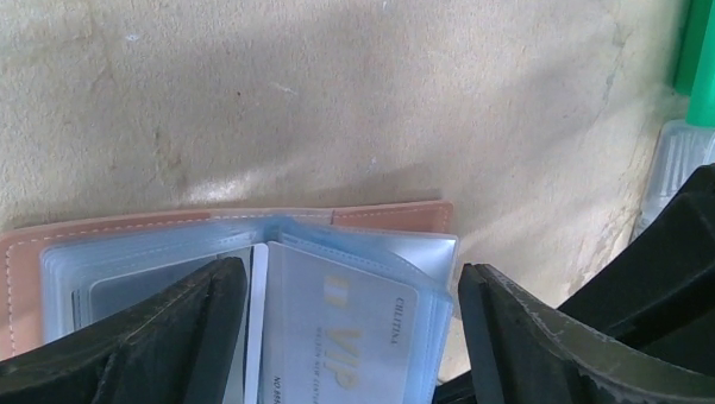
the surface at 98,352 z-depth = 8.2 centimeters
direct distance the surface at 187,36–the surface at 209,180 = 4.5 centimeters
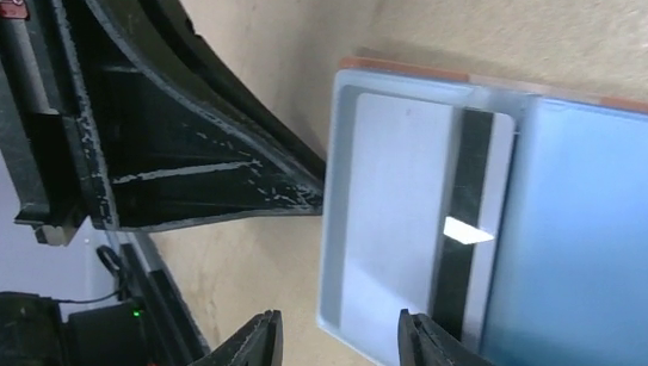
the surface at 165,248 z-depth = 43.5 centimeters
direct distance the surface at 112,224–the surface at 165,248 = 25.3 centimeters
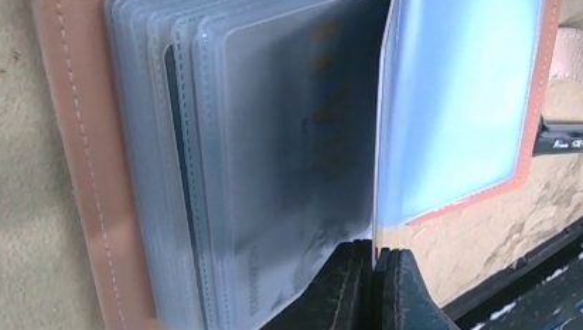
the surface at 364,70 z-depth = 14.6 centimeters
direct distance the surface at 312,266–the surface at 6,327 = 7.4 centimeters
